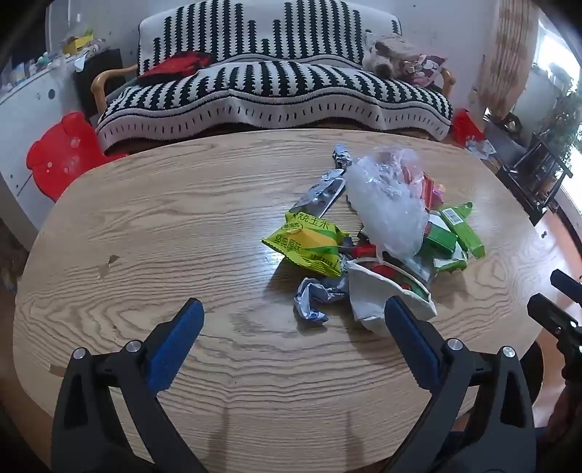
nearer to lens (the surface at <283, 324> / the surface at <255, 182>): surface at <283, 324>
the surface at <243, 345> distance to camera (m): 0.188
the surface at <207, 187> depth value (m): 0.316
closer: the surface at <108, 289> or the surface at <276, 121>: surface at <108, 289>
